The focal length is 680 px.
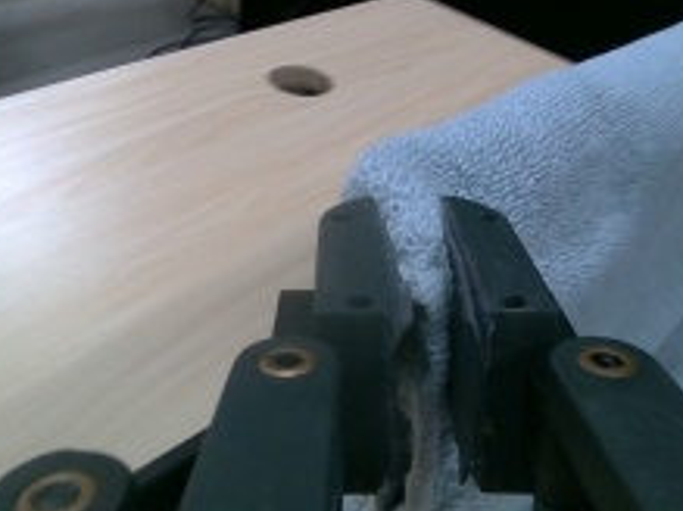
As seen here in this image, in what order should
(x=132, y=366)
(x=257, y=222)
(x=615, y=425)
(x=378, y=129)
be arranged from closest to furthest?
(x=615, y=425)
(x=132, y=366)
(x=257, y=222)
(x=378, y=129)

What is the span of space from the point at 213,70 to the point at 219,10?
6.022ft

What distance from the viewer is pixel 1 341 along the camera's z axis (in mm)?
286

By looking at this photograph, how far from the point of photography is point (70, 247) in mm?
334

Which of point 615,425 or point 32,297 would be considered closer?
point 615,425

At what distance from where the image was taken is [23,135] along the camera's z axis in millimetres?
394

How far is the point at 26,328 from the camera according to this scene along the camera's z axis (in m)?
0.293

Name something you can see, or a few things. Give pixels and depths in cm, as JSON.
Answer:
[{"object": "cloth", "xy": [622, 166], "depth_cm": 17.4}]

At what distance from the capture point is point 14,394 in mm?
269

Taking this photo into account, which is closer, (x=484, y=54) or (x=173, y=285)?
(x=173, y=285)

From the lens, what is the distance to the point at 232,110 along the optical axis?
0.455 metres

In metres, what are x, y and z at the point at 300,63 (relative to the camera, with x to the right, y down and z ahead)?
(-0.032, -0.152, 0.526)

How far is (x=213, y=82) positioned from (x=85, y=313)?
0.232m

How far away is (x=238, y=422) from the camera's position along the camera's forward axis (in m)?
0.062

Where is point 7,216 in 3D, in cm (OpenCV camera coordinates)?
(-17.0, -2.0, 34.2)

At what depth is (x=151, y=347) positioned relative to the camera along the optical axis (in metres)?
0.298

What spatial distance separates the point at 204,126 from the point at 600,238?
1.066ft

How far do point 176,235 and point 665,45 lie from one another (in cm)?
24.4
